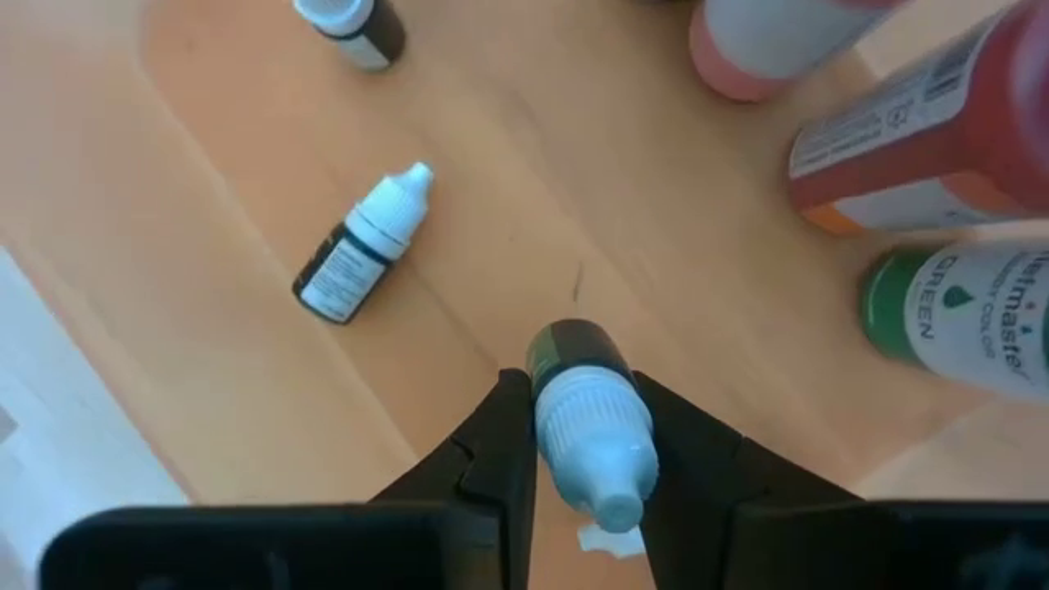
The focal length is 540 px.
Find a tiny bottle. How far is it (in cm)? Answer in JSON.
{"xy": [366, 245], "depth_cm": 13.9}
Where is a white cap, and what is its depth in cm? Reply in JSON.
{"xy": [592, 412], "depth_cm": 8.0}
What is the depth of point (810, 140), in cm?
13.6
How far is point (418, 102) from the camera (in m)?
0.154
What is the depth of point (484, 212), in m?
0.155
